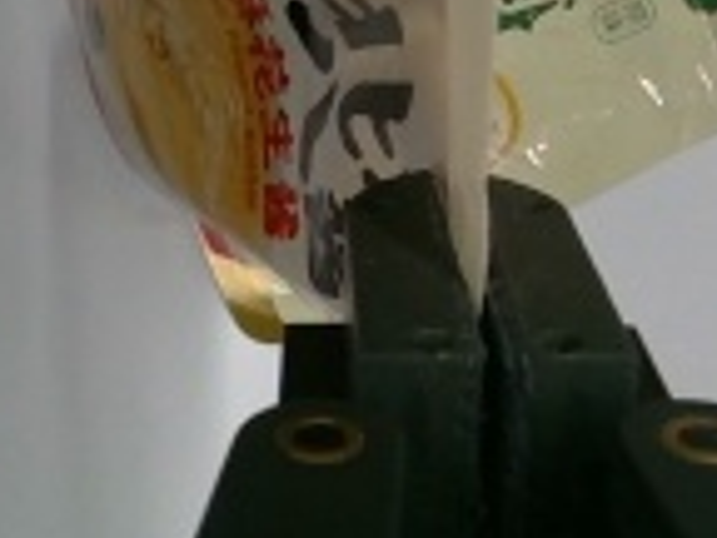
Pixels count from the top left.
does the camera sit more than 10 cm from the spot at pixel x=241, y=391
yes
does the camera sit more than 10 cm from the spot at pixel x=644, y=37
yes
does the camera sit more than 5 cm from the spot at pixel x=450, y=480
yes
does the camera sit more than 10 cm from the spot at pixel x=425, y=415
no
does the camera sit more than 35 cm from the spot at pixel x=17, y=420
no
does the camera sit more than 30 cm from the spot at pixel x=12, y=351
no
